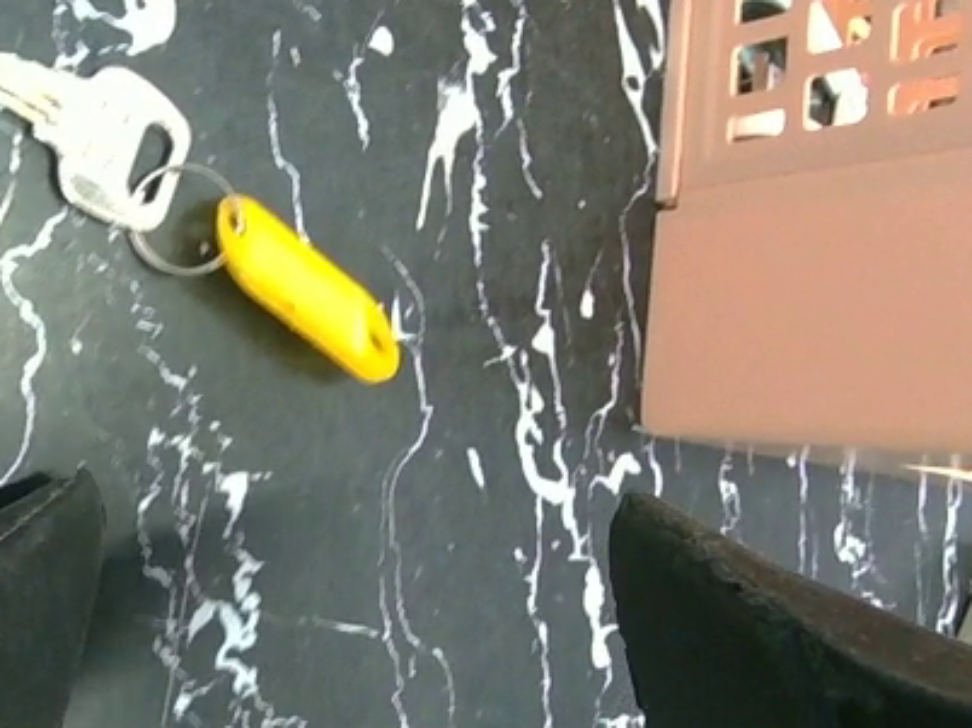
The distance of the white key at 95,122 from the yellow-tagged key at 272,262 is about 37mm.
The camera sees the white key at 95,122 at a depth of 151mm.
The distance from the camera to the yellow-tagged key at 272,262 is 165mm.
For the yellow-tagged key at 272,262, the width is 14mm.
